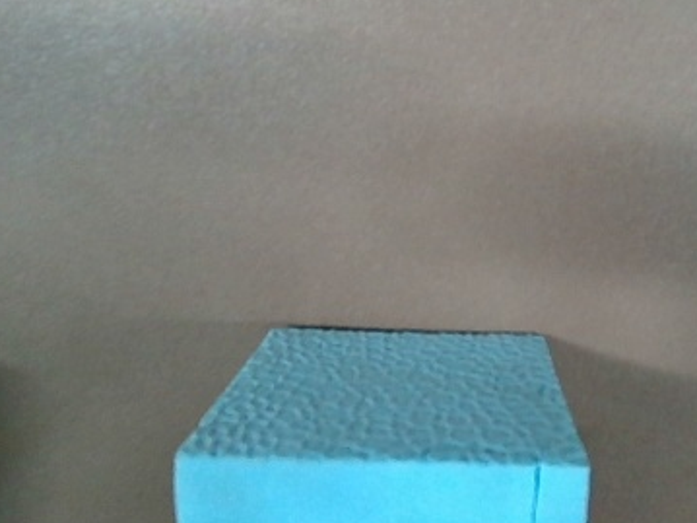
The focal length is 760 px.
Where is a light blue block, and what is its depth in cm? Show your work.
Pixel: (385, 487)
Endpoints: (177, 515), (585, 515)
Span in the image = 585 - 177 = 408 px
Actual span ≈ 5.9 cm
Depth = focal length × actual span / span in the image = 760 × 5.9 / 408 = 11.0 cm
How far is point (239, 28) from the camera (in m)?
0.155
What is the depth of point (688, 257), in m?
0.157
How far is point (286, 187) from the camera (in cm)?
16.0
